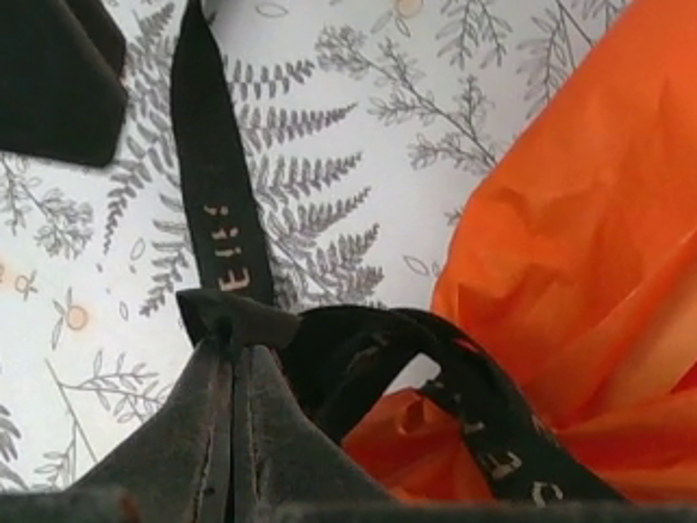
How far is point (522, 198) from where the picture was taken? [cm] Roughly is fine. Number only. 24
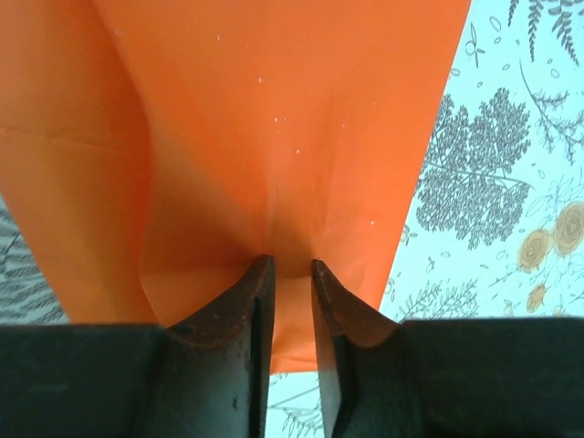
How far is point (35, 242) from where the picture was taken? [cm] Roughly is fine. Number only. 12
